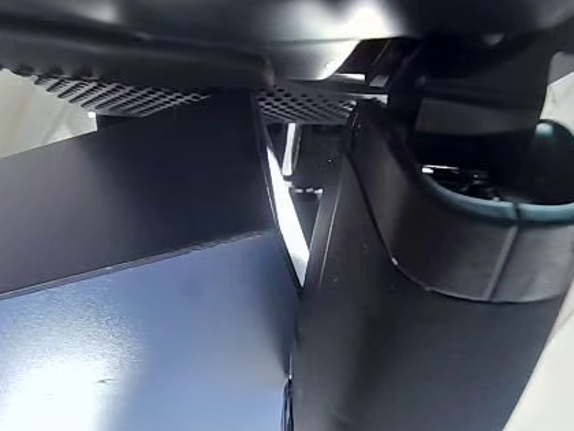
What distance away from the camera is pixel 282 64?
60mm

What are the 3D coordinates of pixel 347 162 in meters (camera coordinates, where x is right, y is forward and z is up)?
(0.008, 0.055, 0.007)

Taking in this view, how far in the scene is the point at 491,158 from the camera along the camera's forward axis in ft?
0.181

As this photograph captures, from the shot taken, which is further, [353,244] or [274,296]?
[274,296]

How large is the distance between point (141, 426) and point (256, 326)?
0.182 feet

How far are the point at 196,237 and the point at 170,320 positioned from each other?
21 mm

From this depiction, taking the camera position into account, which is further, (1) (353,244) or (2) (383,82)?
(2) (383,82)

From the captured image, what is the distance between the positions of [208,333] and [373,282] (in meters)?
0.043

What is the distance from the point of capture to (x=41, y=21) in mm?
48

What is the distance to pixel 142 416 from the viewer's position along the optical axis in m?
0.103

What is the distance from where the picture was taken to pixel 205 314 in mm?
76

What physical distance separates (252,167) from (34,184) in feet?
0.154

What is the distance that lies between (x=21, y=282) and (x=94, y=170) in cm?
2.6

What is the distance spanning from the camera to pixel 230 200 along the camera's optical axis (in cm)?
7.0

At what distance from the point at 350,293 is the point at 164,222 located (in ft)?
0.114

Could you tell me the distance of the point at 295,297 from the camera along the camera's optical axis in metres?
0.076

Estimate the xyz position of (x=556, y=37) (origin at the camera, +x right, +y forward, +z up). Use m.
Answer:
(0.035, 0.057, 0.023)

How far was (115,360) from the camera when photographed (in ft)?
0.274

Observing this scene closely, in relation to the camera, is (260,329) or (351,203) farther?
(260,329)

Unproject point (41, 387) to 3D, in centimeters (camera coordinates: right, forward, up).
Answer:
(-5.5, 8.7, -3.9)

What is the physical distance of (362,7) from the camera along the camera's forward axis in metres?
0.048
